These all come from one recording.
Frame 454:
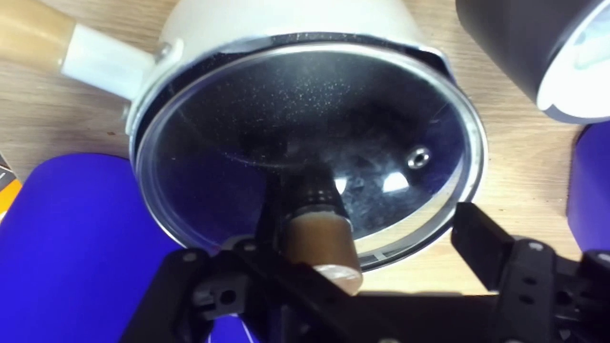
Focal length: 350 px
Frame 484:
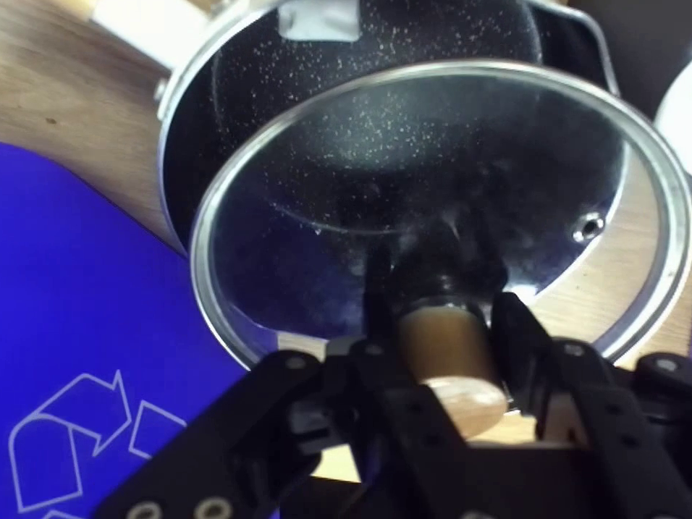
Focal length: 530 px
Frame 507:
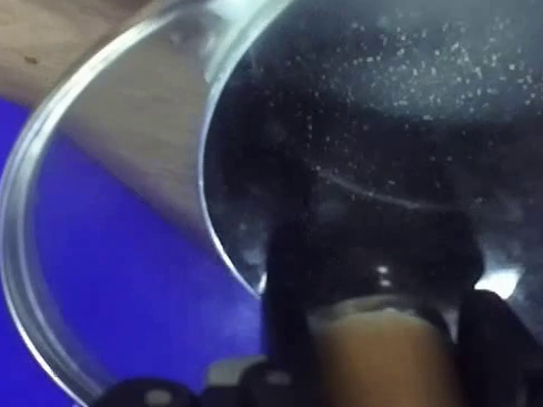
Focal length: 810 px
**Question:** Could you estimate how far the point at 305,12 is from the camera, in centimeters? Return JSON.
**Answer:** {"estimate_cm": 14}

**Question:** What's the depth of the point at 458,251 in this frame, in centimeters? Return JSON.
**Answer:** {"estimate_cm": 17}

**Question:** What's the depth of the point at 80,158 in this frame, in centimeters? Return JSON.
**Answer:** {"estimate_cm": 15}

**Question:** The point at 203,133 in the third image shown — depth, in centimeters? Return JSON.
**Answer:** {"estimate_cm": 16}

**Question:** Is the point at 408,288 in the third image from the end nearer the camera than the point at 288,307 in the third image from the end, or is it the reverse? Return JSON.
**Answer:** {"estimate": "point at 288,307 in the third image from the end"}

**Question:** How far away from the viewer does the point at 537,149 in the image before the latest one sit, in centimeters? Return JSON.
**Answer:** {"estimate_cm": 15}

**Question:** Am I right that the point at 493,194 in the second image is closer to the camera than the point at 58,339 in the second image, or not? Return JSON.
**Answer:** {"estimate": true}

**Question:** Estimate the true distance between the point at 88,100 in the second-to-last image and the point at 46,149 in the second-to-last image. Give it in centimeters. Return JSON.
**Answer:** {"estimate_cm": 4}

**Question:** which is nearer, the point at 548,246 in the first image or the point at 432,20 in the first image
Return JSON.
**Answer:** {"estimate": "point at 548,246 in the first image"}

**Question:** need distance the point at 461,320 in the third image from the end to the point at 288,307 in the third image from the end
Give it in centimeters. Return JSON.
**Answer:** {"estimate_cm": 4}

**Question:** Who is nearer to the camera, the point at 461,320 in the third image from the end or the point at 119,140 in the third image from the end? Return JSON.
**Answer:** {"estimate": "point at 461,320 in the third image from the end"}

